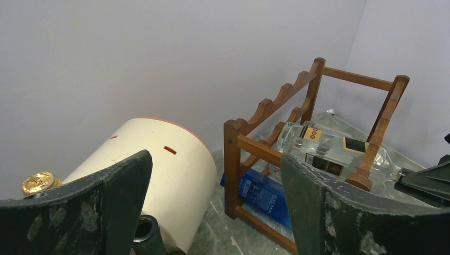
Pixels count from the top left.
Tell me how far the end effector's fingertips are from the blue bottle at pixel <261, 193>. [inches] 15.0 inches
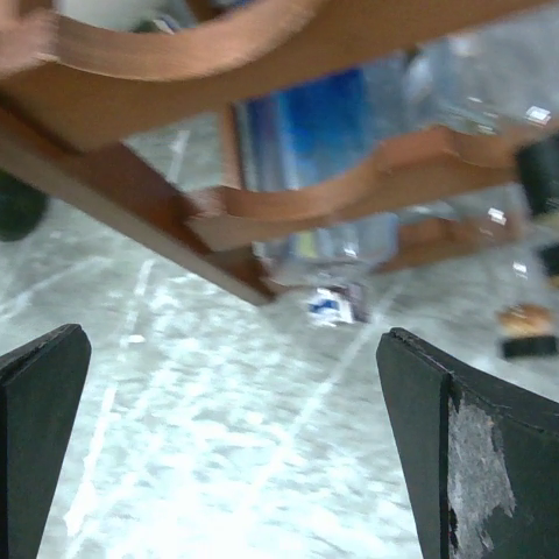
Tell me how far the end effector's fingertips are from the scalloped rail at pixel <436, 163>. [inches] 4.5 inches
